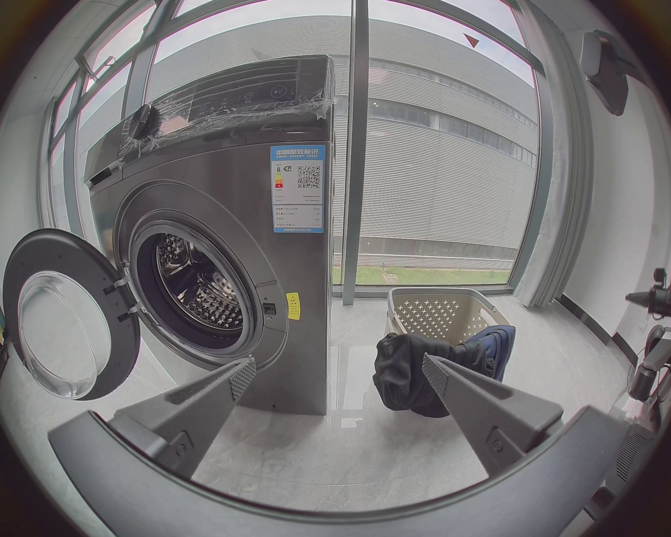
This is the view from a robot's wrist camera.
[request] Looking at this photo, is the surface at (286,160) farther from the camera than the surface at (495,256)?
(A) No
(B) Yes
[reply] A
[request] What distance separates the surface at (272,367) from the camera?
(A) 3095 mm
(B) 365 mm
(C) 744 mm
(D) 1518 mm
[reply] B
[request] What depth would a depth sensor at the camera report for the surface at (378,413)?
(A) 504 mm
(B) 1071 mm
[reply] A
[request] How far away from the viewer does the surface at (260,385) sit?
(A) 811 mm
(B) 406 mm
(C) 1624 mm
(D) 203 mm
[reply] B
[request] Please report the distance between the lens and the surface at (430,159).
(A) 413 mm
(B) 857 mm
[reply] B
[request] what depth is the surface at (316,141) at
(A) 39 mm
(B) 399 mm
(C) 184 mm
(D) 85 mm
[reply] C
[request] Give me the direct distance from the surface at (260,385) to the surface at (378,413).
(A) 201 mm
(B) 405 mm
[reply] B
